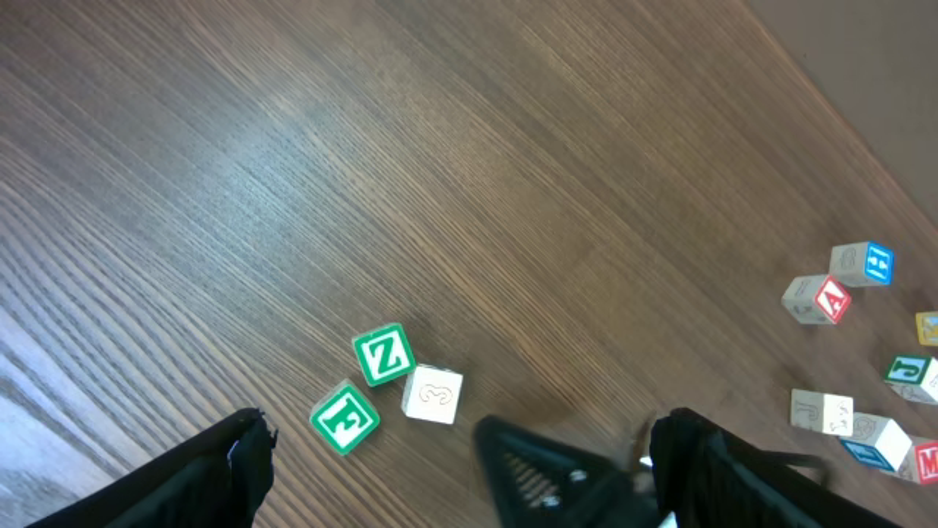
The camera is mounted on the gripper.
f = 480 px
- If I push the blue-edged cube @ (861, 261) from its right side, will it move away from the centre or toward the centre of the photo?
- toward the centre
- Counting items across the picture from one side, which side, left or right, should you count from for the green-faced cube @ (383, 346) to be counted after the pale whitish block @ (822, 411)?
- right
- Scanning the gripper right-to-left across the camera view, does it line up with the green-faced cube @ (383, 346) before or after crossing where it is now?
- after
- Would the left arm have the shorter reach to the blue-edged cube @ (861, 261), if arms stood at the photo's left and right edges?
- no
- Suppose you tipped the photo onto its side so its top edge faced right. Which of the blue-edged cube @ (861, 261) or the pale whitish block @ (822, 411) would sit nearer the right edge?
- the blue-edged cube
